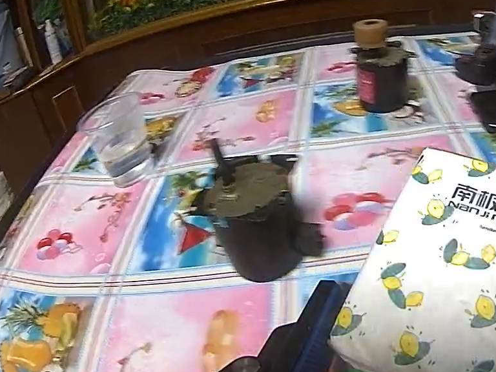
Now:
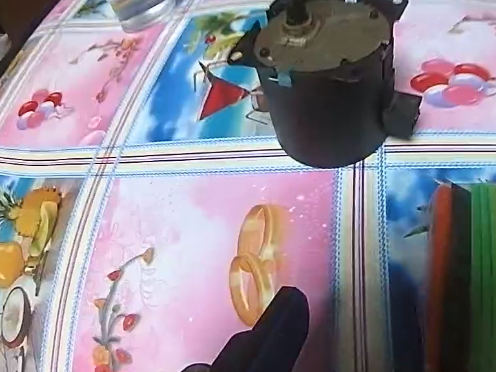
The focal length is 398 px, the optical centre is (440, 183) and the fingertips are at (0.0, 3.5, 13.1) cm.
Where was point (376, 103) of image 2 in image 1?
[288, 232]
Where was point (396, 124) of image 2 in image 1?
[306, 247]
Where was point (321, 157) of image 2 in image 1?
[259, 275]
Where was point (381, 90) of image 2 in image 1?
[289, 224]
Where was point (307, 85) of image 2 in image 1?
[240, 225]
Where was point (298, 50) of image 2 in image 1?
[232, 202]
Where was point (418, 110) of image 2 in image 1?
[321, 234]
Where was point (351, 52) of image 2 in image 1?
[261, 201]
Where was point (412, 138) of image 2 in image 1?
[322, 255]
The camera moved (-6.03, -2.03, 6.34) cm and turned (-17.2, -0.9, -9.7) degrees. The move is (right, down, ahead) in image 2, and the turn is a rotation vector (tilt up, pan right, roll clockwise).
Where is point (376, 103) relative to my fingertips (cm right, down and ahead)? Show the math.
Match in image 1: (288, 232)
Lens distortion: too large to triangulate
Estimated depth ≈ 16.3 cm
Right of the camera = (x - centre x) · depth / focal length = (376 - 440) · 16.3 / 398 = -2.6 cm
Down from the camera = (y - centre y) · depth / focal length = (103 - 183) · 16.3 / 398 = -3.3 cm
Offset = (right, down, depth) - fingertips = (-2.6, -3.3, 16.3) - (0.0, 3.5, 13.1) = (-2.6, -6.8, 3.2) cm
Between the fingers? no
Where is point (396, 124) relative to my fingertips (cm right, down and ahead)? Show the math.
Match in image 1: (306, 247)
Lens distortion: too large to triangulate
Estimated depth ≈ 18.0 cm
Right of the camera = (x - centre x) · depth / focal length = (396 - 440) · 18.0 / 398 = -2.0 cm
Down from the camera = (y - centre y) · depth / focal length = (124 - 183) · 18.0 / 398 = -2.7 cm
Offset = (right, down, depth) - fingertips = (-2.0, -2.7, 18.0) - (0.0, 3.5, 13.1) = (-2.0, -6.2, 4.9) cm
Between the fingers? no
